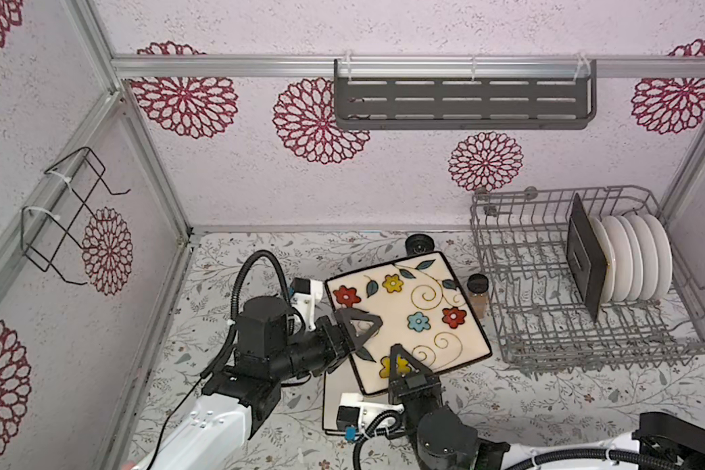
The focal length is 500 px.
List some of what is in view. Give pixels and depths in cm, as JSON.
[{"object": "grey wire dish rack", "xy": [540, 319], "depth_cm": 106.2}, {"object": "small amber spice jar", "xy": [478, 283], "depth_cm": 100.1}, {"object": "salt grinder black lid", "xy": [416, 242], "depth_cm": 104.5}]
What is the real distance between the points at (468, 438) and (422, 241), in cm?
52.9
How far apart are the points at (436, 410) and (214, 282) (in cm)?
72.2
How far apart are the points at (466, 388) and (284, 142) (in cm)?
64.7
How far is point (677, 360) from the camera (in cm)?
99.1
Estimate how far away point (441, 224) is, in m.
1.27
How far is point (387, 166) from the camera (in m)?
1.15
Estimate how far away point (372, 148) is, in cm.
111.7
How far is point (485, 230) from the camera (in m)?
1.23
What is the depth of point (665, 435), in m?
0.48
